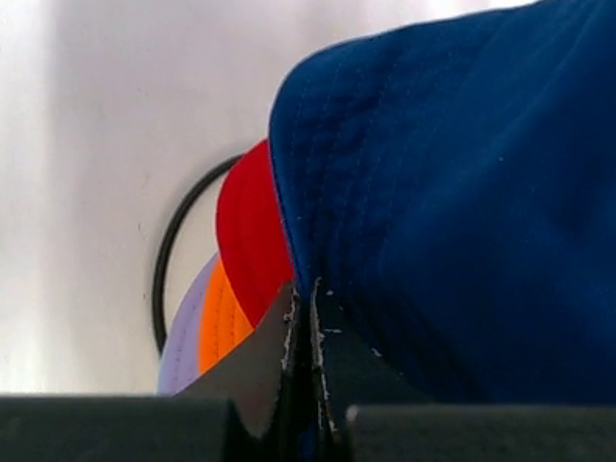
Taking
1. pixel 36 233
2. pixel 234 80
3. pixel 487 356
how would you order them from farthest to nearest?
pixel 234 80
pixel 36 233
pixel 487 356

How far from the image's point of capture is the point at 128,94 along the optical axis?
9.93 inches

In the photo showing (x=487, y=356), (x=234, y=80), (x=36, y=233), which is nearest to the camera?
(x=487, y=356)

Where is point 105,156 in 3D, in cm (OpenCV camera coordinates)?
(-8.2, -3.0, 24.5)

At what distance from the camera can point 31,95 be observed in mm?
226

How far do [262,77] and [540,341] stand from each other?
211mm

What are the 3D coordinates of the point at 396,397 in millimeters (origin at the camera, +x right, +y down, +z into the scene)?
(12, 22, 81)

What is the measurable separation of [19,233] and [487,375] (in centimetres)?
17.3

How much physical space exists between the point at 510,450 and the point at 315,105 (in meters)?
0.121

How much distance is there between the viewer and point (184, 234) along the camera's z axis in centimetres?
26.9

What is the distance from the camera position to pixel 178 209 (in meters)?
0.267

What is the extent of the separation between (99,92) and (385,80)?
0.142m

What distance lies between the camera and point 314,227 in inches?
5.57

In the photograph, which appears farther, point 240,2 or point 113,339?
point 240,2

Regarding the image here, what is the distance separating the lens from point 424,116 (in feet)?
0.479

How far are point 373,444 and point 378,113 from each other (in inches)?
4.76

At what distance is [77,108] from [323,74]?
131 mm

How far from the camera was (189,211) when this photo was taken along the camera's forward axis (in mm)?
271

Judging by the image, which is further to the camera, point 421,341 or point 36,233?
point 36,233

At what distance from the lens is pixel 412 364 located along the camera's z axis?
0.135 m

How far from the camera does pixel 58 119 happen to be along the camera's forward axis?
0.762 ft

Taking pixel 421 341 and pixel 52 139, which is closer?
pixel 421 341

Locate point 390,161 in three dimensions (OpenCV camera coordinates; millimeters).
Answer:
(19, -16, 145)
